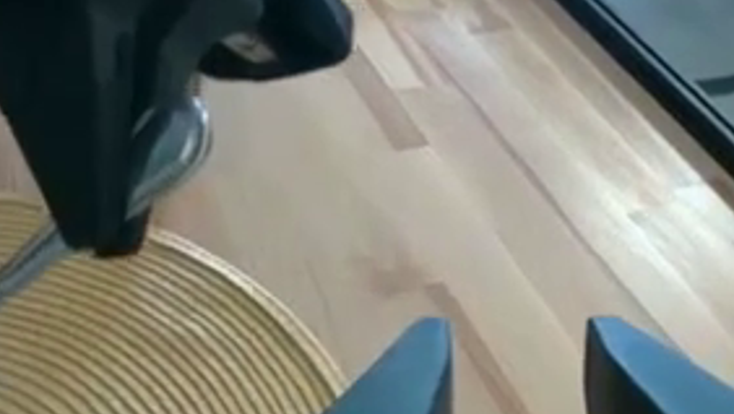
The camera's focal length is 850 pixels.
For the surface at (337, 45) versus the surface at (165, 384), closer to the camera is the surface at (337, 45).
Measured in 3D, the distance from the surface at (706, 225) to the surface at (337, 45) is 0.297 m.
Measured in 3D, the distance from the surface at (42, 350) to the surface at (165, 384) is 0.051 m.
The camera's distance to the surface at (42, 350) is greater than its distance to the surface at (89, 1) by 0.160 m.
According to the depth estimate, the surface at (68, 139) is 0.206 m from the camera.
